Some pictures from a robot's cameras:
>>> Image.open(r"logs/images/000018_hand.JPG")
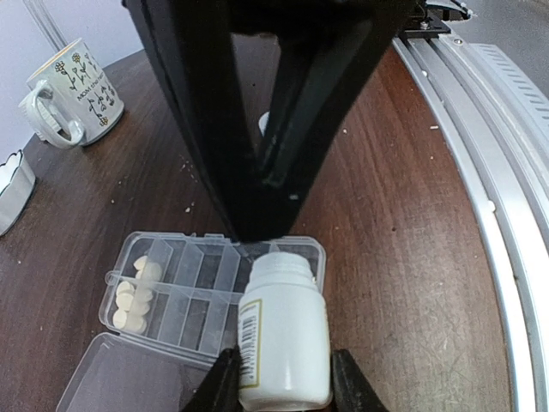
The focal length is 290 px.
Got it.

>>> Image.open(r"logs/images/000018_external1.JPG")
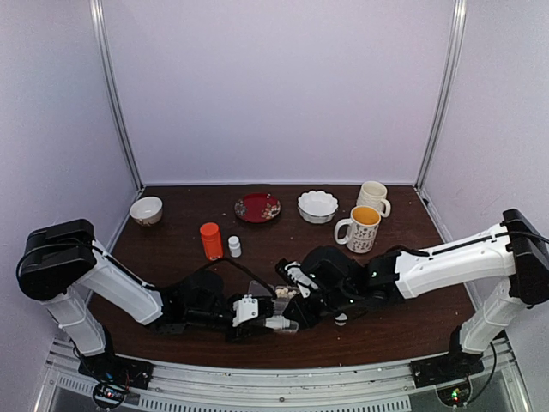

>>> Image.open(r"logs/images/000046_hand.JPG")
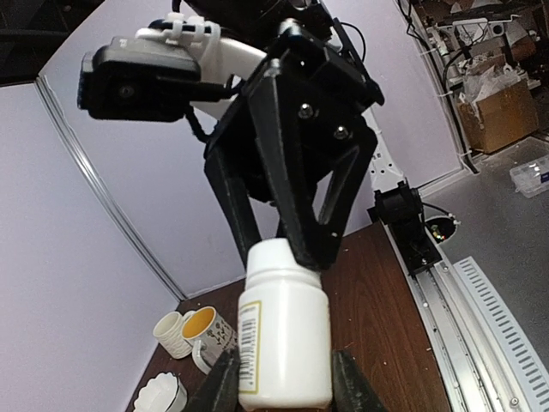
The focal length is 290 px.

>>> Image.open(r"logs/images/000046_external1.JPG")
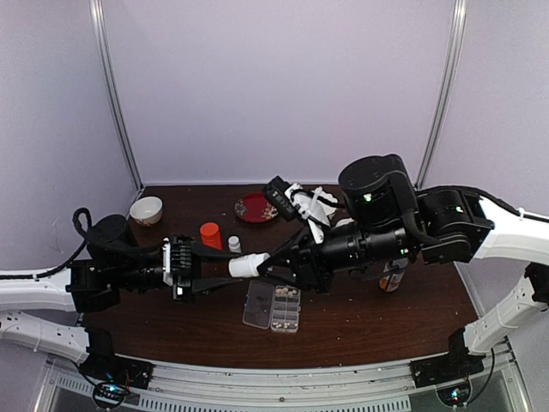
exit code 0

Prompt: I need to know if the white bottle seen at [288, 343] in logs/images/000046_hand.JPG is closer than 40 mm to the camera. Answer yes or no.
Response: no

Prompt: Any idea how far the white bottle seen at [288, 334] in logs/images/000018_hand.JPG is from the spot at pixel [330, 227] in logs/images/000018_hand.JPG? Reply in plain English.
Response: It comes to 89 mm.

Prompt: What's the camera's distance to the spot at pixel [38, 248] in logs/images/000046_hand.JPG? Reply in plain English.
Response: 564 mm, roughly.

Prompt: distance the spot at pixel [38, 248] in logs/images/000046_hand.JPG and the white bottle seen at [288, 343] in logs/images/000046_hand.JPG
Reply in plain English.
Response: roughly 798 mm

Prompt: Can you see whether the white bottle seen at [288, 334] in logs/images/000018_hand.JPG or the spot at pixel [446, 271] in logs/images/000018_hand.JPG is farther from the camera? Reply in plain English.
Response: The spot at pixel [446, 271] in logs/images/000018_hand.JPG is farther.

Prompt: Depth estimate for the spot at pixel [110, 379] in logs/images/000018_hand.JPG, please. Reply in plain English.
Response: Approximately 137 mm.

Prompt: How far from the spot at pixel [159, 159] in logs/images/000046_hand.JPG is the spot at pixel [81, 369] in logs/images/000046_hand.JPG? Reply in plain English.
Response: Looks like 614 mm.

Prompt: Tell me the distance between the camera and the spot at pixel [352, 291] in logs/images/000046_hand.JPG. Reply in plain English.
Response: It's about 555 mm away.

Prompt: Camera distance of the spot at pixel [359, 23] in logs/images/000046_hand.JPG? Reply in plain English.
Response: Its depth is about 574 mm.

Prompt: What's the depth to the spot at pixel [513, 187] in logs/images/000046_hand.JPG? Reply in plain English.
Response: It's about 504 mm away.

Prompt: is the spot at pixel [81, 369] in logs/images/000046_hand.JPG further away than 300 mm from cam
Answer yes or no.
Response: yes

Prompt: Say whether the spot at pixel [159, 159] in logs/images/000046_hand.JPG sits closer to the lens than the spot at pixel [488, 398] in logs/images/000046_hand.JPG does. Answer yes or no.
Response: no

